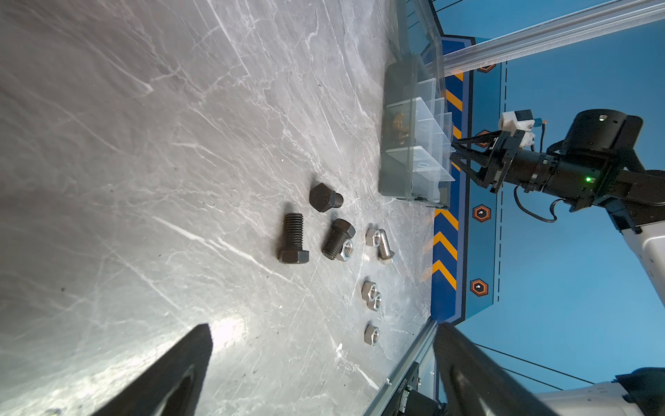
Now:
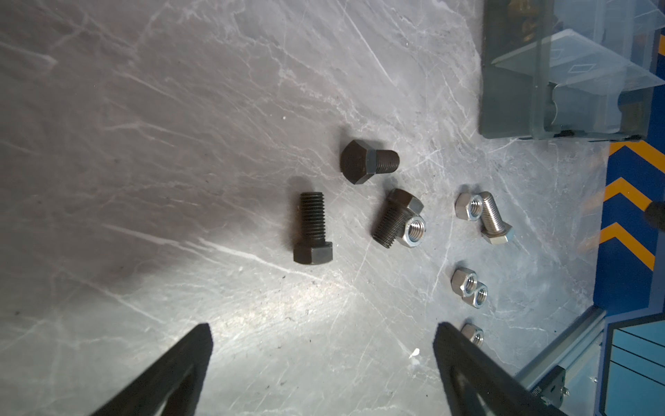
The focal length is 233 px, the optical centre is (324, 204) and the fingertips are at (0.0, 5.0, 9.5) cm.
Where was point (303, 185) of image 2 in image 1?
[287, 208]
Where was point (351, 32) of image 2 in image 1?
[321, 116]
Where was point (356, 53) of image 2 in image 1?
[323, 129]
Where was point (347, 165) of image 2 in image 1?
[315, 198]
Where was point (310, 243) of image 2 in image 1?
[295, 248]
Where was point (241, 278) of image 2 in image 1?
[240, 275]
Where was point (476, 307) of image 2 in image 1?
[375, 310]
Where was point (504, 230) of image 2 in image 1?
[390, 255]
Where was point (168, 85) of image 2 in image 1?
[219, 123]
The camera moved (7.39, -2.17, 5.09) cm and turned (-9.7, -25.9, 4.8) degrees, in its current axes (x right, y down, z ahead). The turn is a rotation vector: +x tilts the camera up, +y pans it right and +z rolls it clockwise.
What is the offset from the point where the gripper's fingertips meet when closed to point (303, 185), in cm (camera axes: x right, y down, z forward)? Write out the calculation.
Same point in image 1: (287, 208)
Lens distortion: small
Without the rotation = (287, 208) rotated by (9.7, 25.9, -4.8) degrees = (394, 166)
Parallax in x = 394 - 303 = 91 px
Pixels from centre = 394 - 324 = 70 px
Depth = (focal length * move right - pixels from centre * move ahead) / parallax = (233 * 7.39 - 70 * 5.09) / 91 = (1721.87 - 356.3) / 91 = 1365.57 / 91 = 15.0 cm
Right of the camera = (x - centre x) * depth / focal length = (303 - 324) * 15.0 / 233 = -1.4 cm
Down from the camera = (y - centre y) * depth / focal length = (185 - 204) * 15.0 / 233 = -1.2 cm
From the fingertips = (right, down, depth) - fingertips = (-1.4, -1.2, 15.0) - (0.0, 5.0, 9.5) = (-1.4, -6.2, 5.5) cm
Between the fingers? no
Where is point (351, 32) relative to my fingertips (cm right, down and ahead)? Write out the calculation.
Same point in image 1: (321, 116)
Lens distortion: small
Without the rotation = (321, 116) rotated by (9.7, 25.9, -4.8) degrees = (427, 50)
Parallax in x = 427 - 351 = 76 px
Pixels from centre = 427 - 324 = 103 px
Depth = (focal length * move right - pixels from centre * move ahead) / parallax = (233 * 7.39 - 103 * 5.09) / 76 = (1721.87 - 524.27) / 76 = 1197.6 / 76 = 15.8 cm
Right of the camera ~ 1.8 cm
Down from the camera ~ -11.0 cm
From the fingertips = (right, down, depth) - fingertips = (1.8, -11.0, 15.8) - (0.0, 5.0, 9.5) = (1.8, -16.0, 6.3) cm
Between the fingers? no
